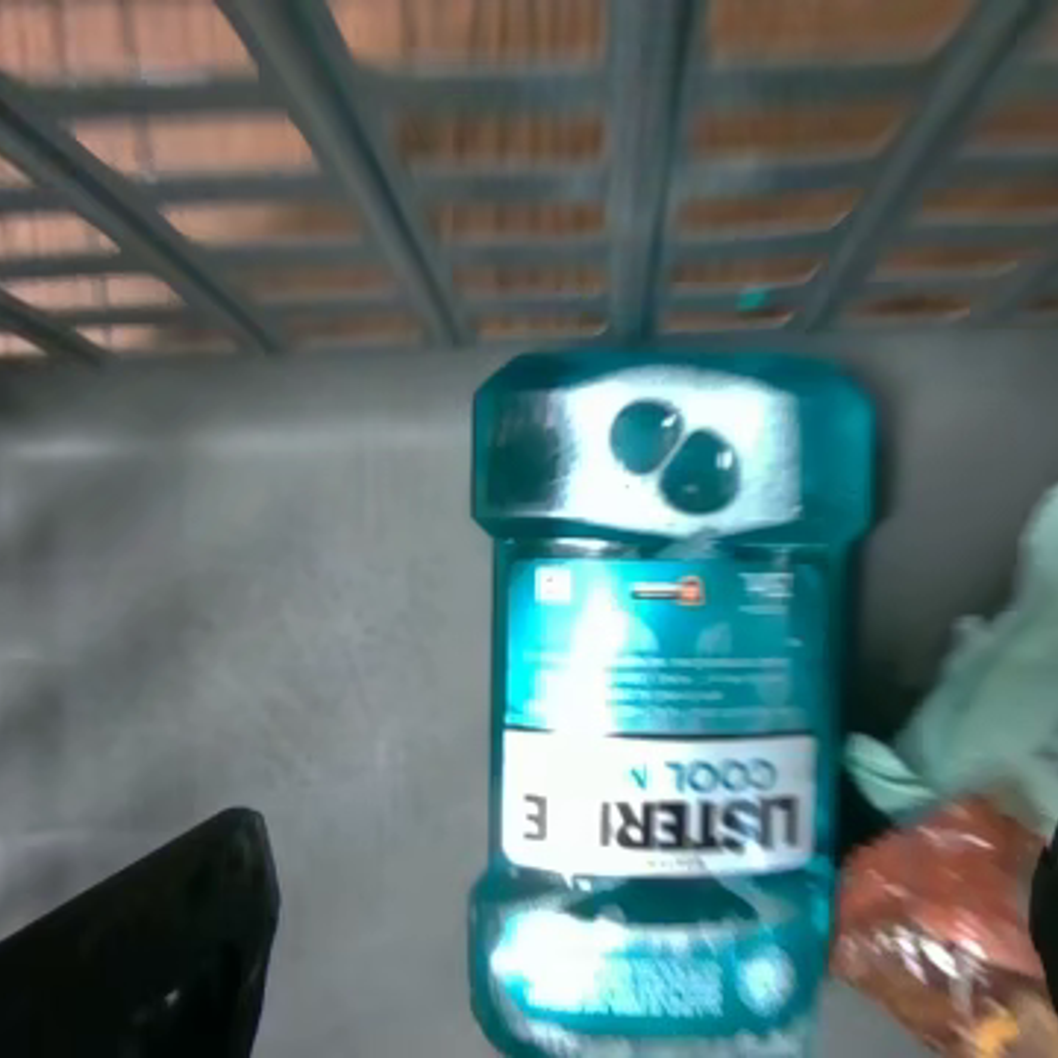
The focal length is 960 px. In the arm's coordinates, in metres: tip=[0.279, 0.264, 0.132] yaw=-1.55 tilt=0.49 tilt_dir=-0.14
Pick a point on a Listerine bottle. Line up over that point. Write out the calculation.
Listerine bottle: at (665, 677)
Going straight down, the gripper lands at: (605, 729)
Gap right in the picture ≈ 0.010 m
Gap up in the picture ≈ 0.010 m
Picture right, in the arm's axes = (cos(yaw), sin(yaw)) = (cos(-1.55), sin(-1.55)) = (0.021, -1.000)
Picture up, in the arm's axes = (-sin(yaw), cos(yaw)) = (1.000, 0.021)
Move = gap right × picture right + gap up × picture up = 0.010 × (0.021, -1.000) + 0.010 × (1.000, 0.021) = (0.010, -0.010) m
New position = tip + move = (0.279, 0.264) + (0.010, -0.010) = (0.289, 0.254) m
Distance to move = √(0.010² + (-0.010)²) = 0.014 m
Lined up already (within 0.02 m)? 0.014 < 0.02, so yes
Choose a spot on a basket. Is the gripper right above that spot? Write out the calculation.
Basket: at (83, 592)
Going straight down, the gripper lands at: (605, 729)
Gap right in the picture ≈ -0.112 m
Gap up in the picture ≈ 0.022 m
Picture right, in the arm's axes = (cos(yaw), sin(yaw)) = (cos(-1.55), sin(-1.55)) = (0.021, -1.000)
Picture up, in the arm's axes = (-sin(yaw), cos(yaw)) = (1.000, 0.021)
Move = gap right × picture right + gap up × picture up = -0.112 × (0.021, -1.000) + 0.022 × (1.000, 0.021) = (0.020, 0.112) m
New position = tip + move = (0.279, 0.264) + (0.020, 0.112) = (0.299, 0.376) m
Distance to move = √(0.020² + 0.112²) = 0.114 m
Lined up (within 0.02 m)? 0.114 ≥ 0.02, so no
